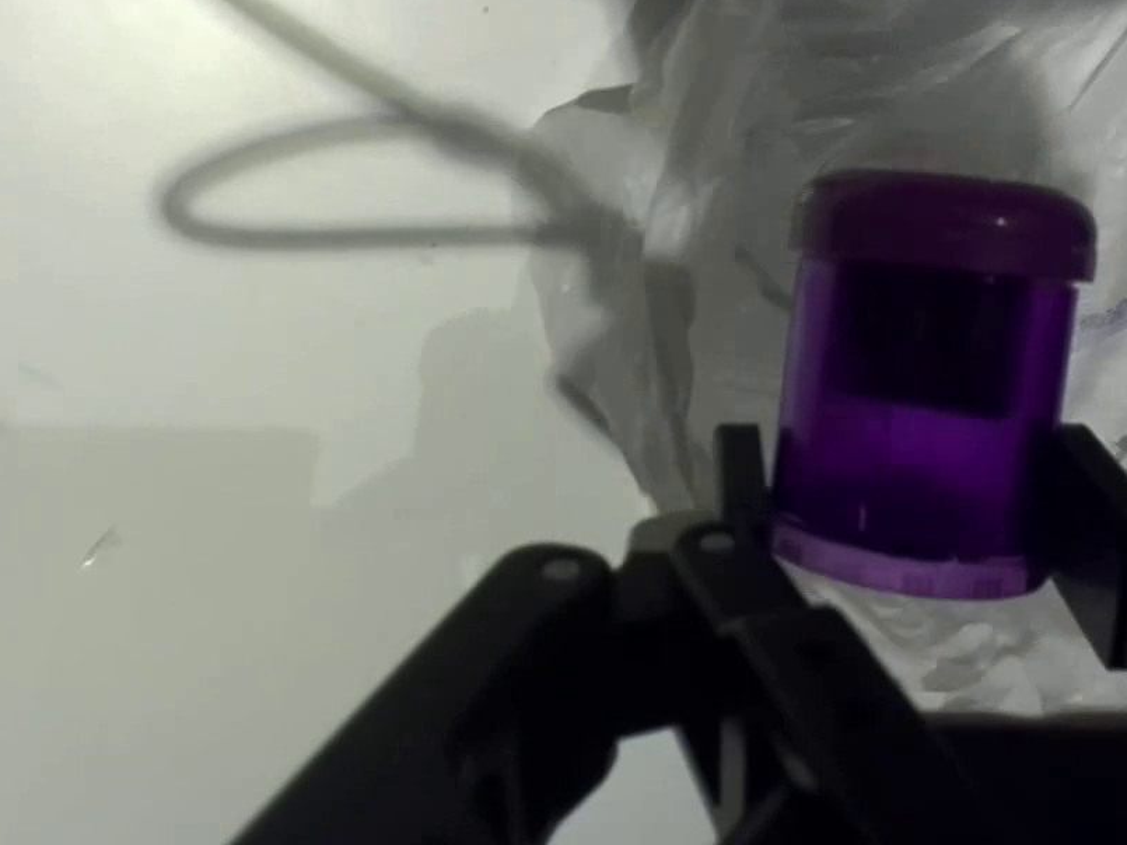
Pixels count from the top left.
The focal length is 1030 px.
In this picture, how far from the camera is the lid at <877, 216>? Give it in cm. 14.4 centimeters.
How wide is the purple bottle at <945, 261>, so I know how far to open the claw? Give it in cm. 4.1 centimeters.
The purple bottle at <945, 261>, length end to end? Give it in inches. 2.3 inches.
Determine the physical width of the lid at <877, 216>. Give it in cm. 1.3 centimeters.
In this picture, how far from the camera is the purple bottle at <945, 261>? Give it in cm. 14.2 centimeters.
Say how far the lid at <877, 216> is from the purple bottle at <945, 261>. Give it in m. 0.011 meters.
